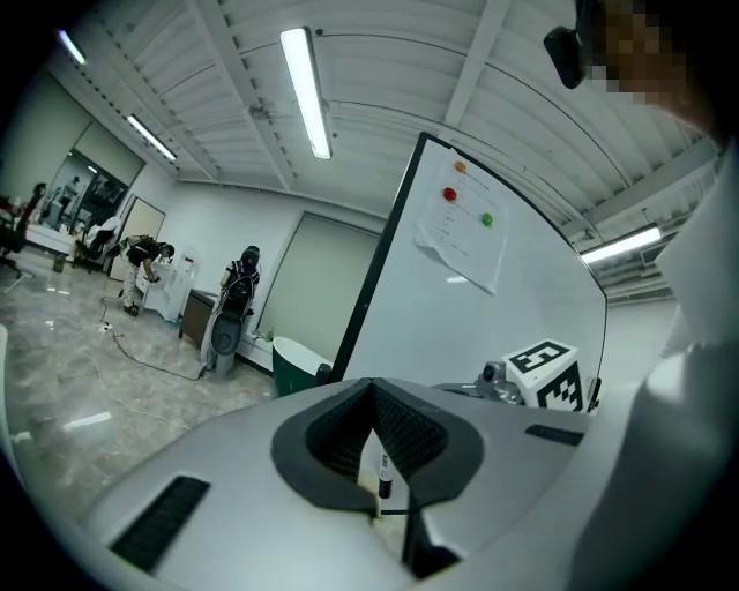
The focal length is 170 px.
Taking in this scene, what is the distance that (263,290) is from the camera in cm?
240.4

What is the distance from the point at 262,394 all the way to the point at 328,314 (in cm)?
133.8

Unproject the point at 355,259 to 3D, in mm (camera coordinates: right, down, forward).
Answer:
(-218, -534, 2543)

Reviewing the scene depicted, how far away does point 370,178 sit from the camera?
198.4 centimetres

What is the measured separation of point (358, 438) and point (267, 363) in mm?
2735

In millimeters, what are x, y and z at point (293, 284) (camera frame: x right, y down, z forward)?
(-1121, -156, 2453)

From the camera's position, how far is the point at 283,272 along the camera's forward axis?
2468 millimetres

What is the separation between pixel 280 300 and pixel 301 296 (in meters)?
0.349

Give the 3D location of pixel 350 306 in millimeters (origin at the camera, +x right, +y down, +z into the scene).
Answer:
(-274, 162, 2449)

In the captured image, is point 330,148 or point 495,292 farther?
point 330,148

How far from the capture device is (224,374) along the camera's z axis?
1.676 metres

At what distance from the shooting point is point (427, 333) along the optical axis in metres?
0.283

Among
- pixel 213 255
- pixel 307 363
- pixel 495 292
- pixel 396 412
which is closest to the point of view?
pixel 396 412

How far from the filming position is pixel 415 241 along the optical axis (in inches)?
11.68

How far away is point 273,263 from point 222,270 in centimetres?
97.3

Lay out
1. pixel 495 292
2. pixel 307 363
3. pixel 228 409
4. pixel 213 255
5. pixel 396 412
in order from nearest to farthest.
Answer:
pixel 396 412 < pixel 495 292 < pixel 228 409 < pixel 307 363 < pixel 213 255

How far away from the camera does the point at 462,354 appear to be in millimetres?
289

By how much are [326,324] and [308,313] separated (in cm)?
30.2

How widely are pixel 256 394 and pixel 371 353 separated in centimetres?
220.8

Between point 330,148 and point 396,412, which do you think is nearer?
point 396,412

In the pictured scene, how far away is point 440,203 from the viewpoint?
1.031 ft

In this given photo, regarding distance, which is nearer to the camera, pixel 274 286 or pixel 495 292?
pixel 495 292

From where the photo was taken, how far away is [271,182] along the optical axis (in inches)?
95.99
